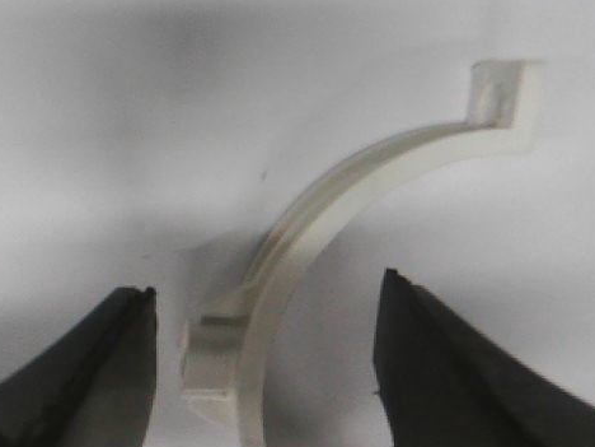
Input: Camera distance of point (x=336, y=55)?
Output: 153 millimeters
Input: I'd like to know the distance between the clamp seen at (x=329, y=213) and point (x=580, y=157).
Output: 81 millimeters
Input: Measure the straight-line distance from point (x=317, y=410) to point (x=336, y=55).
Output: 92 millimeters
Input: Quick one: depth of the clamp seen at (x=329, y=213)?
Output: 140 millimeters
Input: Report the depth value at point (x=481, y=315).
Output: 179 millimeters
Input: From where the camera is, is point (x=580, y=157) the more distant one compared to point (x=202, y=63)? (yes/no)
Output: yes
